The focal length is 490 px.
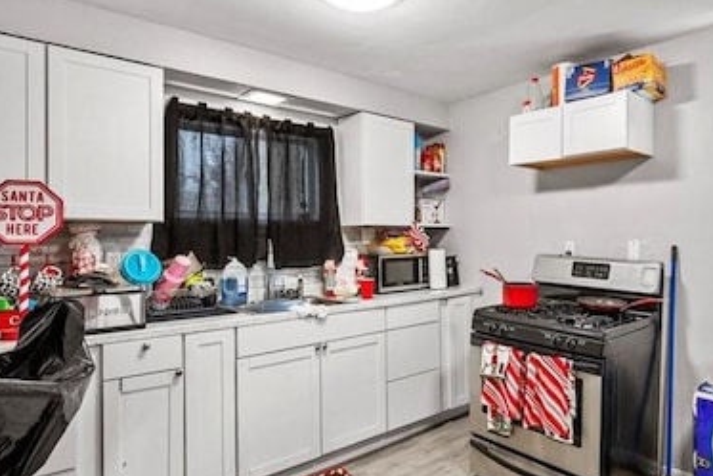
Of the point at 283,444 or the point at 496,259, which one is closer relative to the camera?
the point at 283,444

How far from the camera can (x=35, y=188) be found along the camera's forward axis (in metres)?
2.35

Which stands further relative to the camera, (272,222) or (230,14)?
(272,222)

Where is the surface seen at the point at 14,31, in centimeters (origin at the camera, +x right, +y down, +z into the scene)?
(-141, -88, 245)

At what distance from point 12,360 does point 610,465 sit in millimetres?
2302

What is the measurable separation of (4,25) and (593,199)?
305cm

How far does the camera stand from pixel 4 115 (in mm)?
2389

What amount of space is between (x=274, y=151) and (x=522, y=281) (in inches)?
74.6

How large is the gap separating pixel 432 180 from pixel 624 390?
2333 mm

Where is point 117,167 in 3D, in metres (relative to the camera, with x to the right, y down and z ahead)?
(-1.09, -0.33, 2.62)

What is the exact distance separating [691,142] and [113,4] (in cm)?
295

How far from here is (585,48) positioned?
2677mm

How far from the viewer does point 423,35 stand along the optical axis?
105 inches

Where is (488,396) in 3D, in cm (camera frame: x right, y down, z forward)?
(73, 87, 257)

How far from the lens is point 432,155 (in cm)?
398

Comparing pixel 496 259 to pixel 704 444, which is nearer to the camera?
pixel 704 444

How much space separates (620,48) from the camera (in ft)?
8.71

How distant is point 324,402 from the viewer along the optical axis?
2.93 metres

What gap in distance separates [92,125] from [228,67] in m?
0.75

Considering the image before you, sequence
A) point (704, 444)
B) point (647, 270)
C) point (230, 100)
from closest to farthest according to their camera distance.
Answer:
point (704, 444) → point (647, 270) → point (230, 100)

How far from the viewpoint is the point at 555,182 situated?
10.3ft

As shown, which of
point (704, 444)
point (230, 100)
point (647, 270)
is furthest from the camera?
point (230, 100)

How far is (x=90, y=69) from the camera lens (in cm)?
256
